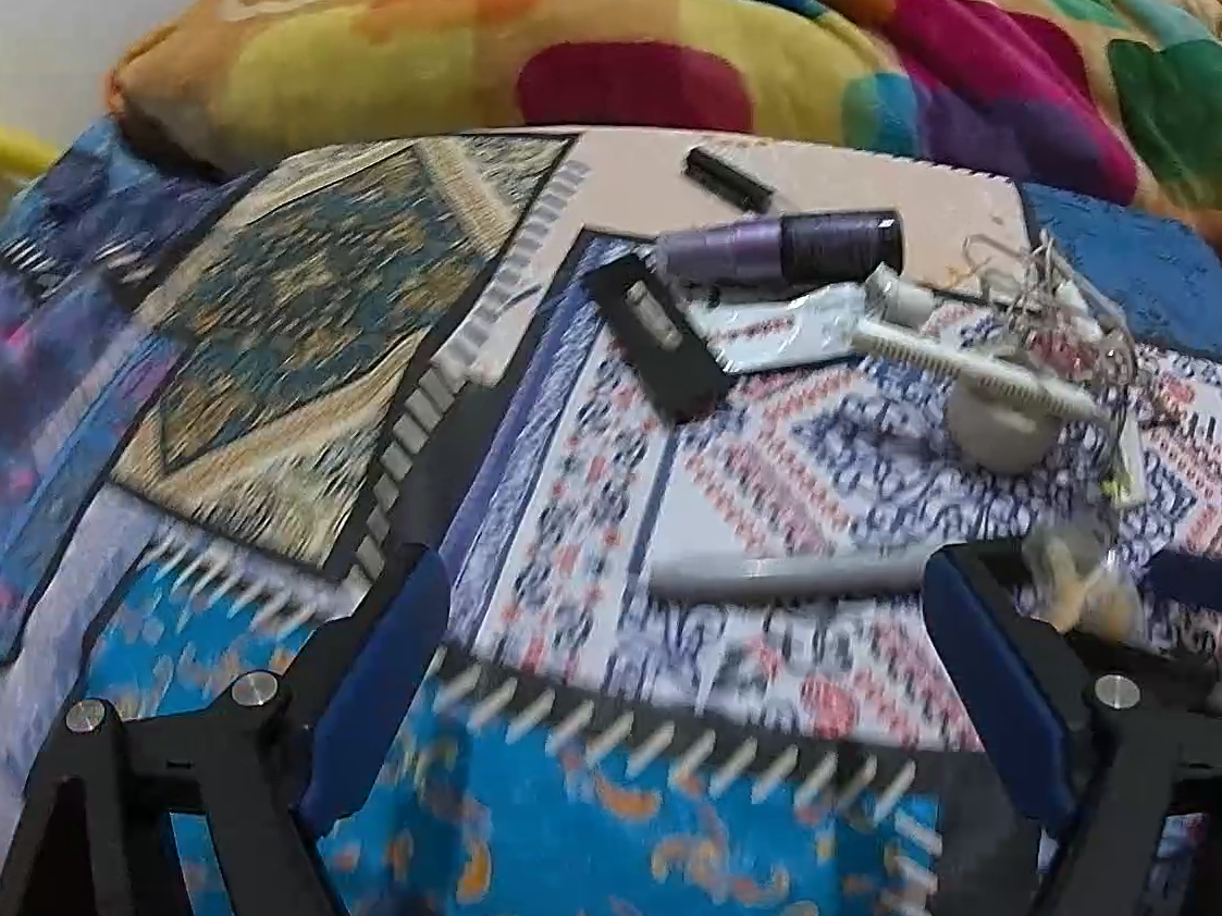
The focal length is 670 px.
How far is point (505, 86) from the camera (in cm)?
35.2
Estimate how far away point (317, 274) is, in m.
0.256
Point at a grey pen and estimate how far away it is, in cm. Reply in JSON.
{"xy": [696, 578], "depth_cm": 16.9}
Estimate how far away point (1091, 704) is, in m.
0.065
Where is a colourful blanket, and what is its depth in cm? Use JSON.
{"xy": [1205, 87], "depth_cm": 33.1}
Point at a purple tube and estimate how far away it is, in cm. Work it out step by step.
Position in the image: (805, 249)
Endpoints: (657, 258), (902, 244)
Size in pixels = sqrt((902 - 657)^2 + (258 - 244)^2) = 245 px
Real size ≈ 8.7 cm
Depth = focal length * real size / size in pixels = 670 * 8.7 / 245 = 23.8 cm
